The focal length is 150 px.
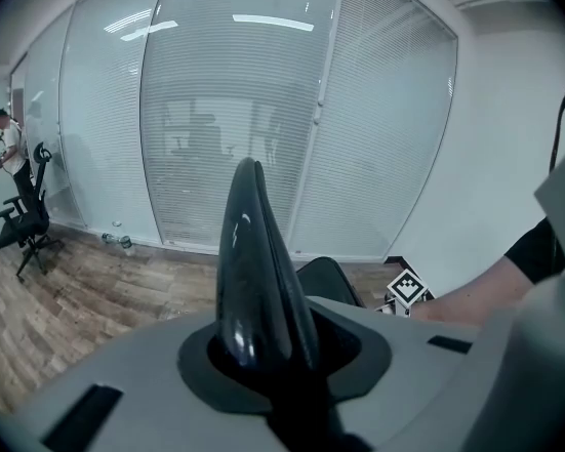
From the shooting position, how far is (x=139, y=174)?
0.865m

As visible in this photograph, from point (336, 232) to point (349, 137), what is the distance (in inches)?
29.24

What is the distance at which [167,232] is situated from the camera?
1.183m

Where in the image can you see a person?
(9, 146)

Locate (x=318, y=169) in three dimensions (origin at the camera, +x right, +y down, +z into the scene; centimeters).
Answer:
(23.9, -37.4, 98.2)

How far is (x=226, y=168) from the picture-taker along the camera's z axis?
0.941m

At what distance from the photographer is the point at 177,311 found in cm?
82.4

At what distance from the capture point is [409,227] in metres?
1.317

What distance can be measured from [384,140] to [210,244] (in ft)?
5.163

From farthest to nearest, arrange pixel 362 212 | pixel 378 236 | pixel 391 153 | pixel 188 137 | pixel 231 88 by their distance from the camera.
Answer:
pixel 378 236
pixel 362 212
pixel 391 153
pixel 188 137
pixel 231 88

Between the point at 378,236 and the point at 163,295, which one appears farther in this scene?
the point at 378,236

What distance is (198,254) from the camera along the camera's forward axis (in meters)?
1.270

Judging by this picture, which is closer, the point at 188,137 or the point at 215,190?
the point at 188,137

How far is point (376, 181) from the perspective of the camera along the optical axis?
1.047 m

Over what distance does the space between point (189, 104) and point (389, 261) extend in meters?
2.275

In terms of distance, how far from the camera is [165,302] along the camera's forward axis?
84.3cm

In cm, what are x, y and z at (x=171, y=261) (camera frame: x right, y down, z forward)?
(-93.5, 30.7, 113.3)

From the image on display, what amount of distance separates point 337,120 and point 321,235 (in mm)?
868
